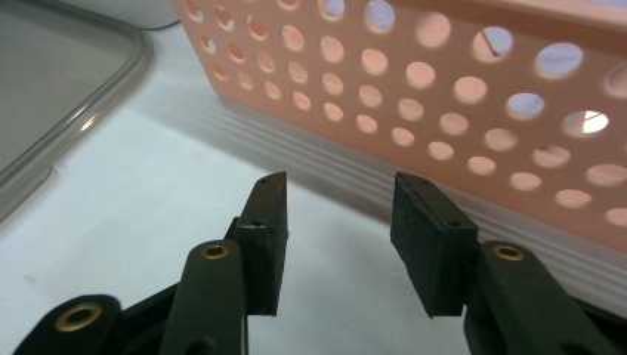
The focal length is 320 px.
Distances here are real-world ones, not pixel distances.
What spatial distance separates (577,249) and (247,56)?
0.147 metres

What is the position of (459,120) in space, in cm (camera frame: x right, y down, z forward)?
(4.8, -1.8, 10.4)

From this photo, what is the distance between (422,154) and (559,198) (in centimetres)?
4.8

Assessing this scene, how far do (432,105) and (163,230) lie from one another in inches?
4.52

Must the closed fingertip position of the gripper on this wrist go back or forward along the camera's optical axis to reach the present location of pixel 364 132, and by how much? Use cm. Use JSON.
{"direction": "forward", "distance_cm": 2.1}

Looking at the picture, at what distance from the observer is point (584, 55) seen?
0.232 ft

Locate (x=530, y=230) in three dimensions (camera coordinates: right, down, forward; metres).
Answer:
(0.085, 0.021, 0.124)

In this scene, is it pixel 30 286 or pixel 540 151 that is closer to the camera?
pixel 540 151

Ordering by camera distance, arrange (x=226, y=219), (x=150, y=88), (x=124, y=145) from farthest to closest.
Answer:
(x=150, y=88)
(x=124, y=145)
(x=226, y=219)

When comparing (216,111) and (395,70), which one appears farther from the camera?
(216,111)

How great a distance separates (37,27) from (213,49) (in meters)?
0.169

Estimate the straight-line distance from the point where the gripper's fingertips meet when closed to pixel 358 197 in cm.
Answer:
2.7

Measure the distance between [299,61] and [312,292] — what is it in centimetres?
8.5

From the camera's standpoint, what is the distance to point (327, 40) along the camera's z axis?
0.104m

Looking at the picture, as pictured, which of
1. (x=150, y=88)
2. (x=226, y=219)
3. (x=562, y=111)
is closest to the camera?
(x=562, y=111)

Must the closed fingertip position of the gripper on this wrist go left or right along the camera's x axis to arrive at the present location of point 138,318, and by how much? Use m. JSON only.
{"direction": "left", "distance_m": 0.042}

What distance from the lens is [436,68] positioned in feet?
0.304

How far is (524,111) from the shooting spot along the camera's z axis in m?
0.092

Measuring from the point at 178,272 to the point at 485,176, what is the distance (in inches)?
4.80

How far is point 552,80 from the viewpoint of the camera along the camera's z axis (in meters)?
0.079

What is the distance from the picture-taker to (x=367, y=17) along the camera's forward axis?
90mm

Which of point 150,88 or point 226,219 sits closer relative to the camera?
point 226,219

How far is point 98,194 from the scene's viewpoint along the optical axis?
0.475ft

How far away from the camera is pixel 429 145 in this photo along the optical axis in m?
0.120

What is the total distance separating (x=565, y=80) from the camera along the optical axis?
0.254 feet

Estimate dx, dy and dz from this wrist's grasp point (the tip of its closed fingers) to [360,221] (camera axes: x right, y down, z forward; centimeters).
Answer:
(1.1, 1.1, 1.9)

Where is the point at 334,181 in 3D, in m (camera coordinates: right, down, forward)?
(0.010, 0.002, 0.142)
